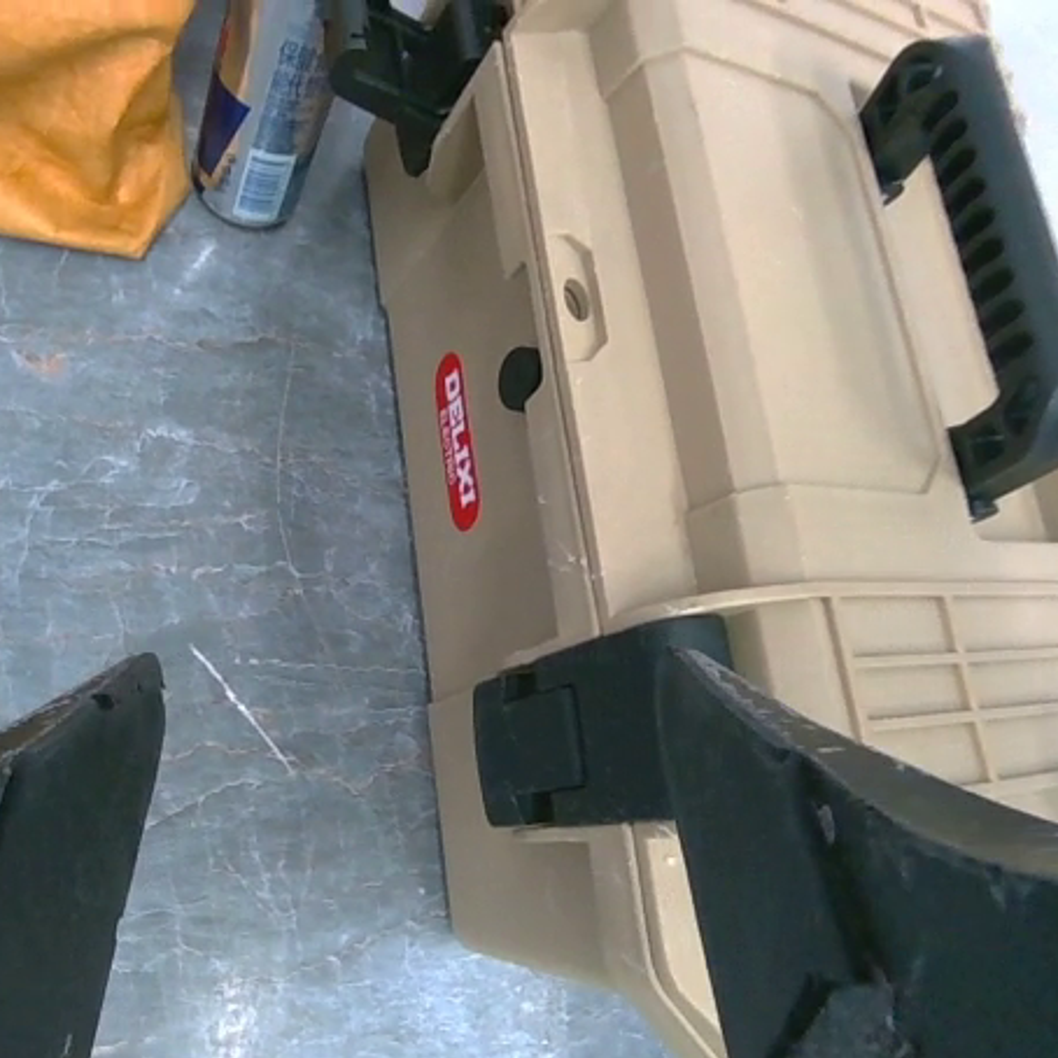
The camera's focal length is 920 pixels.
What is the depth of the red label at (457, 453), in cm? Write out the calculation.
Physical size ≈ 7.2 cm
Opposite edges: (444, 358), (469, 529)
Size in the image = √((469 - 444)² + (529 - 358)²) = 173 px
Distance = focal length × physical size / size in the image = 920 × 7.2 / 173 = 38.3 cm
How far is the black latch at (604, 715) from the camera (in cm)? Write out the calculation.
Physical size ≈ 4.8 cm
Opposite edges: (594, 638), (618, 821)
Size in the image = √((618 - 594)² + (821 - 638)²) = 185 px
Distance = focal length × physical size / size in the image = 920 × 4.8 / 185 = 23.9 cm
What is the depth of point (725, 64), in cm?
28.5
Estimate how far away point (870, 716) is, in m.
0.230
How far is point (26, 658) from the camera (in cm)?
34.9
